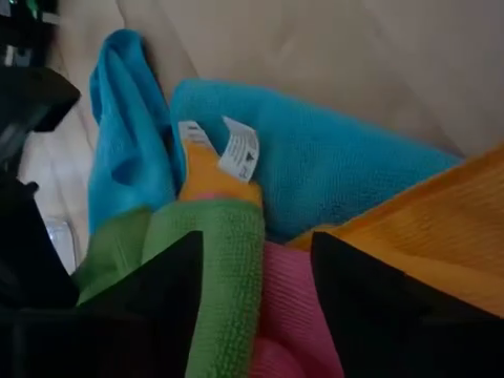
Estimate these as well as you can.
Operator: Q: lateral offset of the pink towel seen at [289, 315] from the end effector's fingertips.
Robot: For the pink towel seen at [289, 315]: 1 cm to the right.
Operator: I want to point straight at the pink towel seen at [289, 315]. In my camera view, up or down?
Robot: Direction: down.
